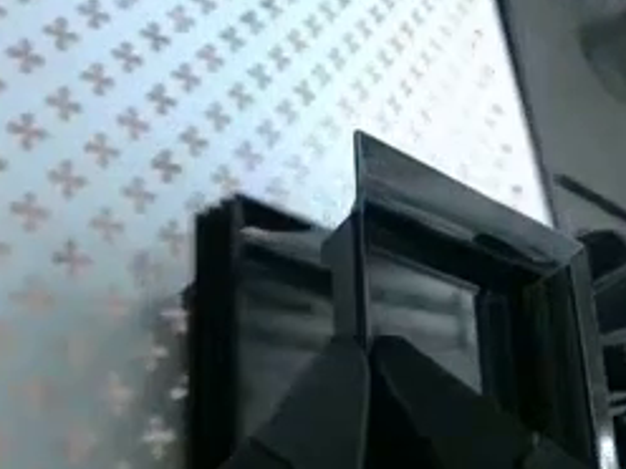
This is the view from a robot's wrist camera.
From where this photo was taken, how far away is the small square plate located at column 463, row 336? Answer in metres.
About 0.138 metres.

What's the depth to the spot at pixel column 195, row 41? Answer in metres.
0.189 metres.

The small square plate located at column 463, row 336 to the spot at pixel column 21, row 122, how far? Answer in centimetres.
Just about 8.7 centimetres.

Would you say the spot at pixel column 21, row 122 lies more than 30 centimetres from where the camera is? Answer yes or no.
no

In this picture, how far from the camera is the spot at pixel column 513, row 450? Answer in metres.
Its depth is about 0.075 metres.

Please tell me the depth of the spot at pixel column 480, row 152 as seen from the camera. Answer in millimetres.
Looks like 272 millimetres.

